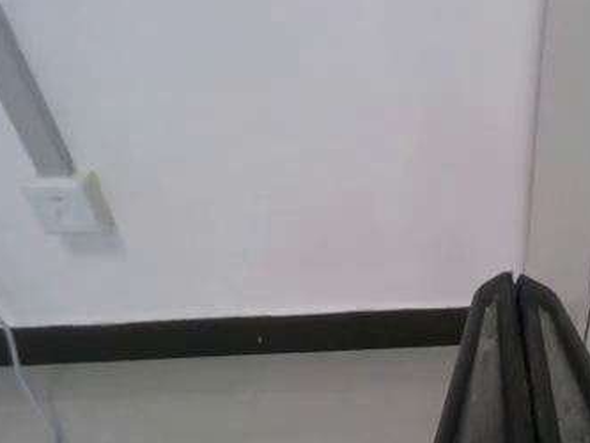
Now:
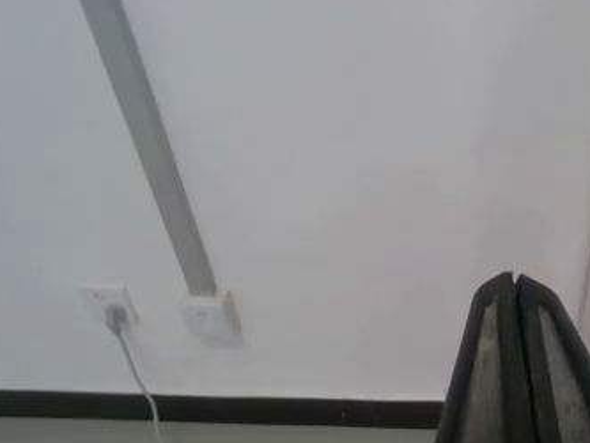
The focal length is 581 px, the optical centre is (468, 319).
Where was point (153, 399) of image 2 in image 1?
[12, 334]
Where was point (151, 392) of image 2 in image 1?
[10, 324]
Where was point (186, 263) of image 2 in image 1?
[25, 126]
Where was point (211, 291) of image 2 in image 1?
[67, 170]
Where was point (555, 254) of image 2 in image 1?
[490, 95]
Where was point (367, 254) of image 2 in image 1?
[260, 106]
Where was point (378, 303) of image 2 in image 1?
[282, 179]
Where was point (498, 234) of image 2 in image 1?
[419, 70]
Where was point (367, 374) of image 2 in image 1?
[280, 282]
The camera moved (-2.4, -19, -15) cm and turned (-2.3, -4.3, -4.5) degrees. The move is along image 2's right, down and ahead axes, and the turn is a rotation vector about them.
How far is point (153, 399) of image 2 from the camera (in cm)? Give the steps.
Match in image 1: (12, 334)
Lens distortion: too large to triangulate
Depth: about 95.7 cm
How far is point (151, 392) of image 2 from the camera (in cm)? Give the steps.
Match in image 1: (10, 324)
Lens distortion: too large to triangulate
Depth: about 95.6 cm
